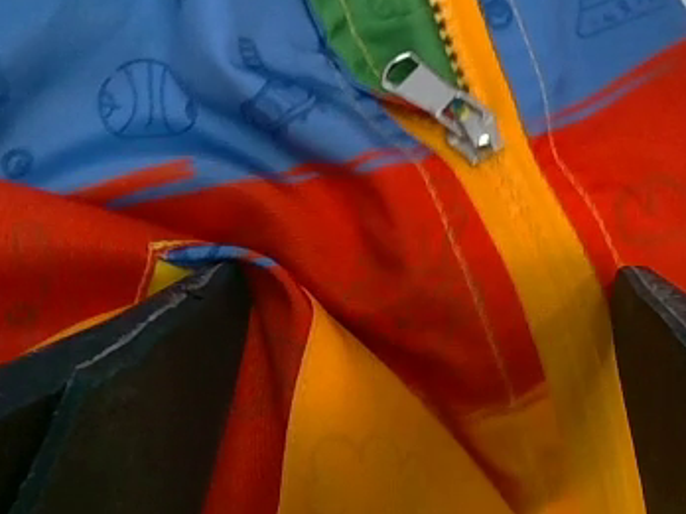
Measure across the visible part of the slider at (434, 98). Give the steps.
True size ≈ 2.6 cm
Edge pixels: (389, 61), (496, 148)
Size in the image = √((496 - 389)² + (148 - 61)²) = 138 px
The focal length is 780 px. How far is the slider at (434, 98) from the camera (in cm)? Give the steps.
Distance from the camera = focal length · true size / size in the image = 780 · 2.6 / 138 = 14.7 cm
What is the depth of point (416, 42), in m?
0.145
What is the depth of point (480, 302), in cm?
14.1
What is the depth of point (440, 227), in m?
0.142
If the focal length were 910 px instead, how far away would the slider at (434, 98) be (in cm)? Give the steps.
Distance from the camera = focal length · true size / size in the image = 910 · 2.6 / 138 = 17.1 cm
